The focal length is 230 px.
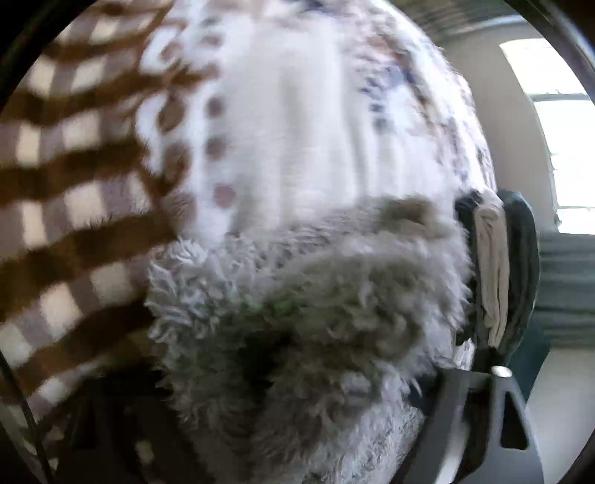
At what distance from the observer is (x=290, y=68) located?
101mm

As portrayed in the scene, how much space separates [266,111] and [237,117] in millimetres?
16

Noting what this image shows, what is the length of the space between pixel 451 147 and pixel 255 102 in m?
0.405

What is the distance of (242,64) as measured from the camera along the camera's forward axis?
0.270 feet

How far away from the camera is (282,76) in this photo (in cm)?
9.8

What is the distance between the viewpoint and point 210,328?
0.252 ft

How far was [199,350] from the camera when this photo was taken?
76mm

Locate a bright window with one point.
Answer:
(565,130)

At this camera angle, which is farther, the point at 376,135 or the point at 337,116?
the point at 376,135

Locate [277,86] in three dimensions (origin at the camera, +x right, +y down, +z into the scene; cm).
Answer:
(-1.1, -8.8, 9.7)

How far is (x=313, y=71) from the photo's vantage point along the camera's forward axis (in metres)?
0.114

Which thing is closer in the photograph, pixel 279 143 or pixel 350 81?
pixel 279 143

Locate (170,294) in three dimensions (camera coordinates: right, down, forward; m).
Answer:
(-0.047, 0.015, 0.073)

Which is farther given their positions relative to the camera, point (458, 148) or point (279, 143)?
point (458, 148)

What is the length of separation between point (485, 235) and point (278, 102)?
0.373 metres

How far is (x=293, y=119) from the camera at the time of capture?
10.4cm

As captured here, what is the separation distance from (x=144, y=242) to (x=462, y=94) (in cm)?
106.0

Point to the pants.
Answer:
(316,298)

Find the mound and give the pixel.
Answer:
(347, 310)

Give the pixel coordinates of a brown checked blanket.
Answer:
(56, 186)

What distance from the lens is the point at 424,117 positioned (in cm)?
24.6
